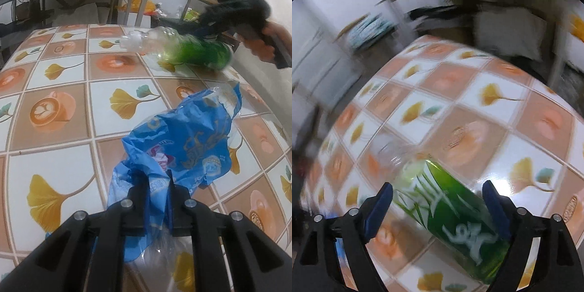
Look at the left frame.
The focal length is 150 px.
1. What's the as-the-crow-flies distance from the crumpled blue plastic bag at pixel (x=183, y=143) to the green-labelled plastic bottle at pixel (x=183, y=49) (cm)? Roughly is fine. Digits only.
19
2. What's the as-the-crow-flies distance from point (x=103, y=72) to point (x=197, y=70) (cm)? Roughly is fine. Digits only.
19
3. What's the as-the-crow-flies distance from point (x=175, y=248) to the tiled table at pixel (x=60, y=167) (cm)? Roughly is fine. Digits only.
12
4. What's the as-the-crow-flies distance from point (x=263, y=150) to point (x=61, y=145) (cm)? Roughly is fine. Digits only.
27
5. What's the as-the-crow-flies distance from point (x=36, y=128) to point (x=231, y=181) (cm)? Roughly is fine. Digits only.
22
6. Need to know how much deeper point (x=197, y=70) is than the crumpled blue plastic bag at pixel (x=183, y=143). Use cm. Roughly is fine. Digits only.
16
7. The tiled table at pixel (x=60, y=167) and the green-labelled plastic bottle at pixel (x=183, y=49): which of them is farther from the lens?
green-labelled plastic bottle
